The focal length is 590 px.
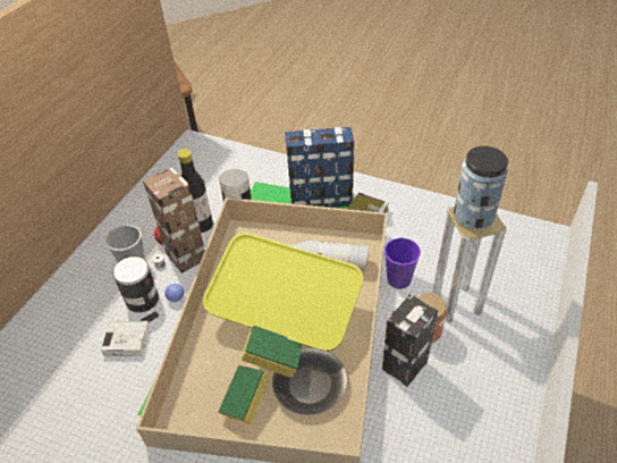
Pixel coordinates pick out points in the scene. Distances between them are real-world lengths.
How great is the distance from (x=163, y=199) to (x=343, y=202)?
48.3 centimetres

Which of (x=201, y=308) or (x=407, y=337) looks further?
(x=201, y=308)

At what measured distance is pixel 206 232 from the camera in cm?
150.9

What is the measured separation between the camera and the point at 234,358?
125.3 centimetres

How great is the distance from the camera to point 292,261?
4.248 feet

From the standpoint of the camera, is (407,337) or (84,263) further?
(84,263)

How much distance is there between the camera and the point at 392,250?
53.07 inches

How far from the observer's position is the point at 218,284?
4.221 ft

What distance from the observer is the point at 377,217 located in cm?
143.4

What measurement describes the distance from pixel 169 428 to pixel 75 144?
0.669m

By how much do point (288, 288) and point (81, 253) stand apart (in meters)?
0.550

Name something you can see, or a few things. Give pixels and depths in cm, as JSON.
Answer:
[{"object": "plate", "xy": [312, 384], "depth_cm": 119.7}, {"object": "box", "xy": [408, 339], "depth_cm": 107.6}, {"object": "sponge", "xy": [271, 351], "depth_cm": 116.9}]

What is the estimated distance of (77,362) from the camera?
1.267 meters

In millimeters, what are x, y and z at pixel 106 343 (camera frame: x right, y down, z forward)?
(-417, 232, 1266)

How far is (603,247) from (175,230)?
1826mm

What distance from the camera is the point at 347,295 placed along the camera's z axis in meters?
1.246

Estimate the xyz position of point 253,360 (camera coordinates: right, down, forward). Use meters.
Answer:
(-0.106, 0.250, 1.163)
